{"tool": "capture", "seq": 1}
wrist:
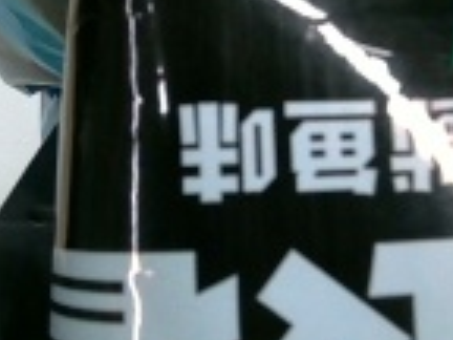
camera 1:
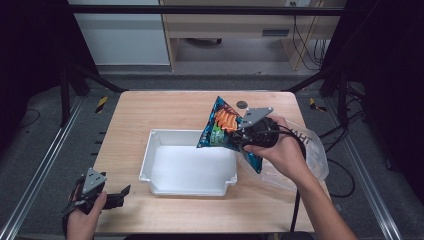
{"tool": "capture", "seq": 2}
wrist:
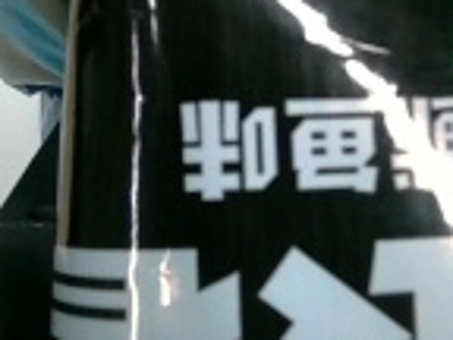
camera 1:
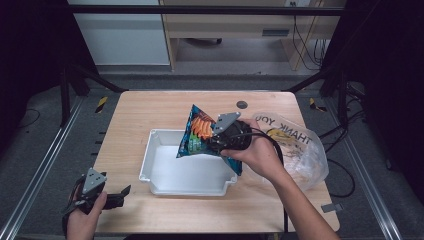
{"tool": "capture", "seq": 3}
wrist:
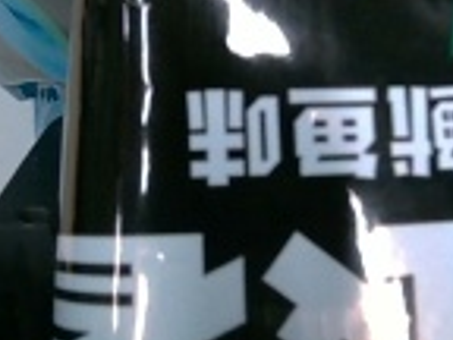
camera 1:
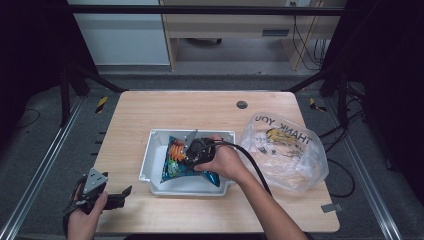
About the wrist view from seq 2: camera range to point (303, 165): 60 millimeters
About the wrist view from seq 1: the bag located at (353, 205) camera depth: 60 millimeters
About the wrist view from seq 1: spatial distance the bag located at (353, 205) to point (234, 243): 11 millimeters
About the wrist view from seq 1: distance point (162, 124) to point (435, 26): 26 millimeters
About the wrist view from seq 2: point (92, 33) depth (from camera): 60 millimeters
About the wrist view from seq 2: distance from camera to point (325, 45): 59 millimeters
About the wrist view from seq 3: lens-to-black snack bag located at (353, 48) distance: 60 millimeters
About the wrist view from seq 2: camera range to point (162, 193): 59 millimeters
